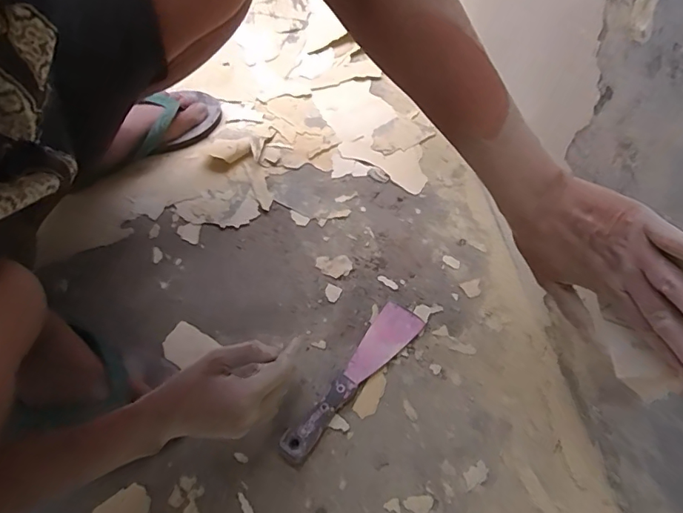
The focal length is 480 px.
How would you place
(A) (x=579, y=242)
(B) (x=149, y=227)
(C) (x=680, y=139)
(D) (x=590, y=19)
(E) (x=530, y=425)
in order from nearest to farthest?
1. (C) (x=680, y=139)
2. (A) (x=579, y=242)
3. (E) (x=530, y=425)
4. (B) (x=149, y=227)
5. (D) (x=590, y=19)

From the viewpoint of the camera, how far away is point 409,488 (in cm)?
46.5

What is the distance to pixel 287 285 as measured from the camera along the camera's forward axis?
1.889 ft

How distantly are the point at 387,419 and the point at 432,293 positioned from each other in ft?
0.508

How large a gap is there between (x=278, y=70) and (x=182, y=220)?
30.7 centimetres

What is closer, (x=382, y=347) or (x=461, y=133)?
(x=461, y=133)

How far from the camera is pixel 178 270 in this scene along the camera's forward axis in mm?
591

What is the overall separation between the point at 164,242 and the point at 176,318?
4.30 inches

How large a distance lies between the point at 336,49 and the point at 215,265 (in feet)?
1.408

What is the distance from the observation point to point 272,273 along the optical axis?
58.3 centimetres

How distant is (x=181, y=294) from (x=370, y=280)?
22.6cm

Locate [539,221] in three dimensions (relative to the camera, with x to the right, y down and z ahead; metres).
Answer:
(0.146, -0.026, 0.354)

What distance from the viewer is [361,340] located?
53.8cm

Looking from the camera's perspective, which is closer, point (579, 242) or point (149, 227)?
point (579, 242)

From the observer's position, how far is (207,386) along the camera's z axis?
0.417 m

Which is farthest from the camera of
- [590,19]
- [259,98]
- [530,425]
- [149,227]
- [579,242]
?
[590,19]

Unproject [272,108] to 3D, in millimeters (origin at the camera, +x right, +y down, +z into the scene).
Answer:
(-103, -223, 723)

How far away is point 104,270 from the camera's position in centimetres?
58.8

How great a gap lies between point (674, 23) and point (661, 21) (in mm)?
11

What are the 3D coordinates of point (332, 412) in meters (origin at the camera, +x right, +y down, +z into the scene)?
(-0.009, 0.160, 0.491)

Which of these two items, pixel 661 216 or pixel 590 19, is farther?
pixel 590 19

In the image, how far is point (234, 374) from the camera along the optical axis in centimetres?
42.4

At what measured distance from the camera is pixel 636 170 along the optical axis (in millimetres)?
347
